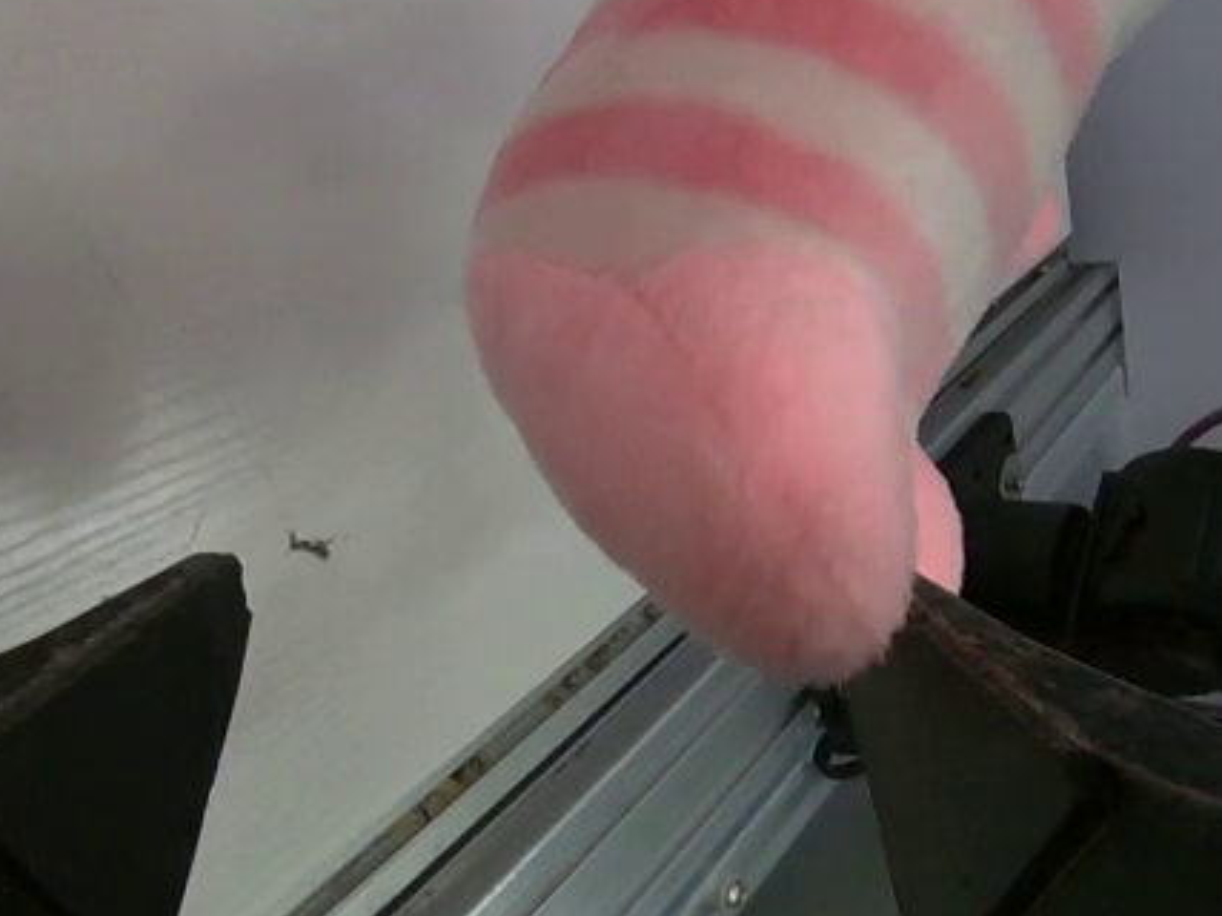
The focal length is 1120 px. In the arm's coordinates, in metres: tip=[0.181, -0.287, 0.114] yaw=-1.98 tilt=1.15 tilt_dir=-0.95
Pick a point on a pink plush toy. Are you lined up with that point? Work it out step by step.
Pink plush toy: pixel (768, 187)
Where the gripper would land if it went straight down: (143, 540)
Error right in the image ≈ -0.017 m (as if seen from straight overhead; perspective puts the point's pixel right of the landing spot)
Error up in the image ≈ 0.041 m
Image right, in the arm's axes = (cos(yaw), sin(yaw)) = (cos(-1.98), sin(-1.98)) = (-0.398, -0.917)
Image up, in the arm's axes = (-sin(yaw), cos(yaw)) = (0.917, -0.398)
Move = error right * image right + error up * image up = -0.017 * (-0.398, -0.917) + 0.041 * (0.917, -0.398) = (0.044, -0.001) m
Goal = tip + move = (0.181, -0.287) + (0.044, -0.001) = (0.225, -0.288) m
Length of the move = sqrt(0.044^2 + (-0.001)^2) = 0.044 m
Lined up (within 0.02 m)? 0.044 >= 0.02, so no
